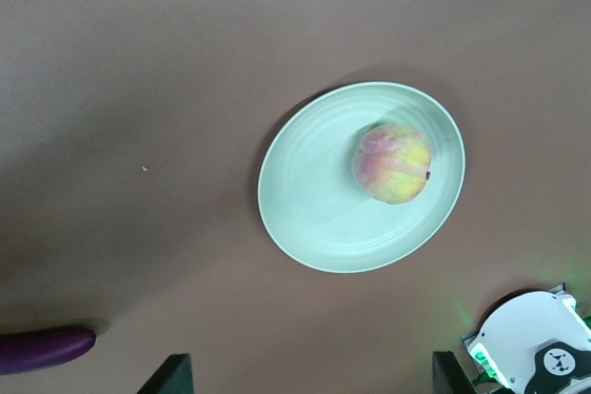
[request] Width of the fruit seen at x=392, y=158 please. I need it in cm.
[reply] The fruit seen at x=392, y=158: about 7.1 centimetres.
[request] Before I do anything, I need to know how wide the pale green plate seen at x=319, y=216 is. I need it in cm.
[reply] About 22.2 centimetres.
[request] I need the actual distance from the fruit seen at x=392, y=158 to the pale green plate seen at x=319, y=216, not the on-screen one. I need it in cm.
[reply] Approximately 12.3 centimetres.
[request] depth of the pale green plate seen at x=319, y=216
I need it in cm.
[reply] Depth: 45.3 centimetres.
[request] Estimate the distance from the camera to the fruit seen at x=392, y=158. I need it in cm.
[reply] It's about 36.7 centimetres away.
